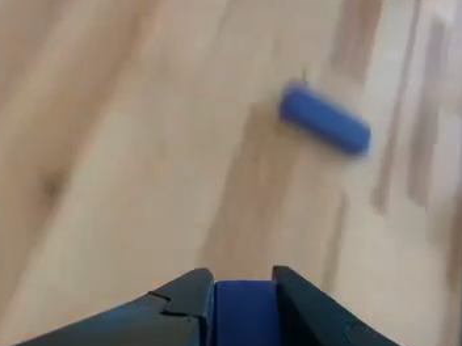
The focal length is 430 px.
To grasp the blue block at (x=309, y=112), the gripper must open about 2.7 centimetres.
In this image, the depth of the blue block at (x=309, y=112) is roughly 30.8 centimetres.
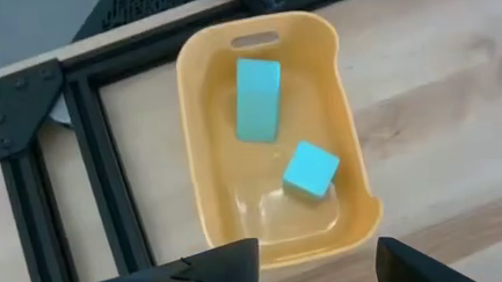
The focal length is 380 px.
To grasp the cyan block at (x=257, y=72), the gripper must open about 2.9 centimetres.
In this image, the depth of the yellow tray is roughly 26.8 centimetres.
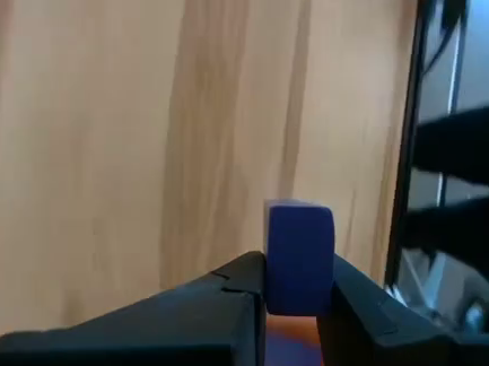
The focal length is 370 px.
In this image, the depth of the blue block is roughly 8.3 centimetres.
